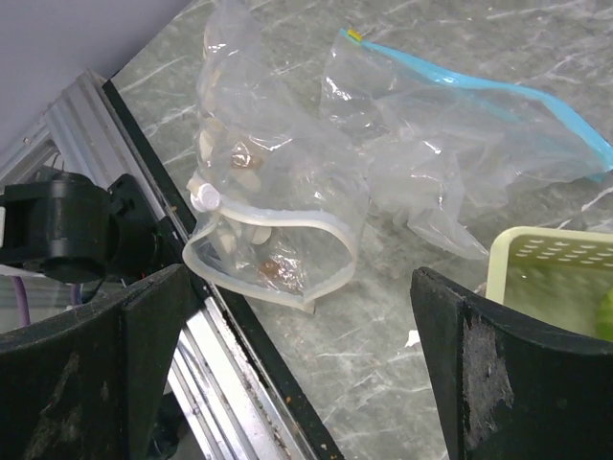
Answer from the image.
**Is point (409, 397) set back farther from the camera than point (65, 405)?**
Yes

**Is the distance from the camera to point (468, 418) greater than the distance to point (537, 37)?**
No

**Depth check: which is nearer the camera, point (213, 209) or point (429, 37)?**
Point (213, 209)

